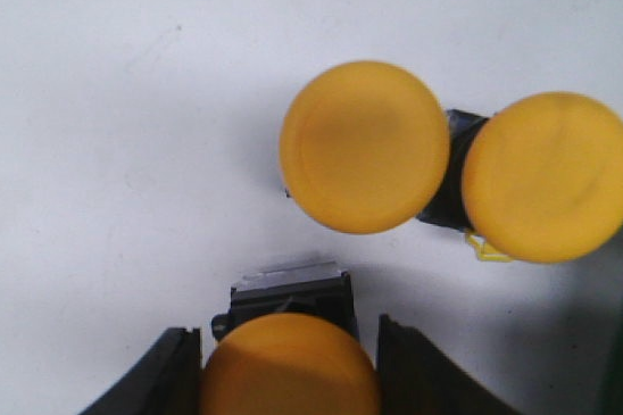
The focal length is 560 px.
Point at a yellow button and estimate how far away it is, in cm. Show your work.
Location: (366, 129)
Edges: (364, 61), (364, 232)
Span in pixels = 232 - 61 = 171 px
Physical span ≈ 3.7 cm
Distance from the camera = focal length × physical span / span in pixels = 560 × 3.7 / 171 = 12.1 cm
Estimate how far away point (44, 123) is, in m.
0.200
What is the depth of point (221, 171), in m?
0.200
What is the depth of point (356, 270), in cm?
20.3
